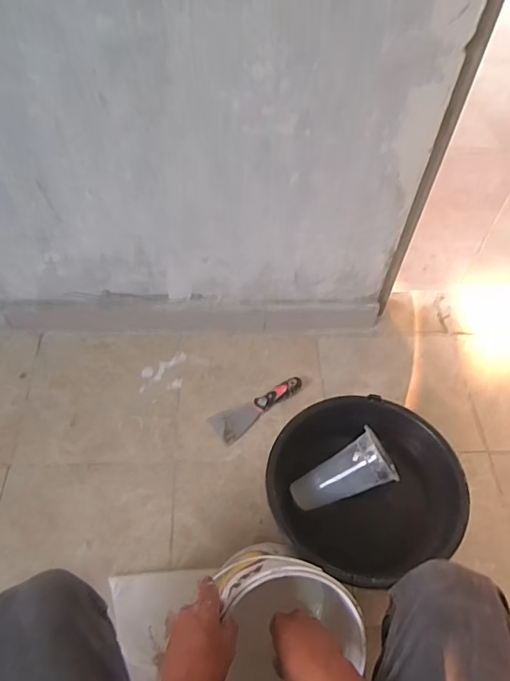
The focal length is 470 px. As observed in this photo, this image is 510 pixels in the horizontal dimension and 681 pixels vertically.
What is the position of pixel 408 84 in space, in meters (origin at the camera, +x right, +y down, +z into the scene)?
(0.205, -0.333, 0.688)

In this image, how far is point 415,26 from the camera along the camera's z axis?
2.109ft

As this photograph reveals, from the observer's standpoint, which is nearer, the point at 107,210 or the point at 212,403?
the point at 107,210

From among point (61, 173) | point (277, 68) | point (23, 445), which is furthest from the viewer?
point (23, 445)

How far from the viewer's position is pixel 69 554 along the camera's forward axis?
28.13 inches

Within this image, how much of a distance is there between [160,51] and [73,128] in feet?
0.517

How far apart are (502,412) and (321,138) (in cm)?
60.8

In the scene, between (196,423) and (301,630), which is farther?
(196,423)

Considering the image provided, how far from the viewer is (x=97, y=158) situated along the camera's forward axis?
0.732 m

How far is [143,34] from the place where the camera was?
0.630 meters

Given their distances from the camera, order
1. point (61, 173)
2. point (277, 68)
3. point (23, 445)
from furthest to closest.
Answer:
point (23, 445)
point (61, 173)
point (277, 68)

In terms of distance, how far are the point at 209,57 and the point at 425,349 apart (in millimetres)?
655

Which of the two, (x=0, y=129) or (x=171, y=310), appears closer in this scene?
(x=0, y=129)

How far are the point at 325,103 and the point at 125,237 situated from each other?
0.378 meters

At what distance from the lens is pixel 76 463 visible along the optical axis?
2.675ft

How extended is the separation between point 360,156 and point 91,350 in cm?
60.0

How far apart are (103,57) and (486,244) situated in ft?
3.300

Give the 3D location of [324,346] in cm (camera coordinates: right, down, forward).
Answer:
(14.8, 2.1, 101.0)

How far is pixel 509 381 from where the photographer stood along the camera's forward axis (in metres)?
0.965

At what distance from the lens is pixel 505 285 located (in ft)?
3.865

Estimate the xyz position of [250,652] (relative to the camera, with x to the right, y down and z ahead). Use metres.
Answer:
(-0.006, 0.475, 0.649)

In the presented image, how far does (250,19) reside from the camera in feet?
2.062

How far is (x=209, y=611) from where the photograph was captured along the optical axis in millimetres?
454
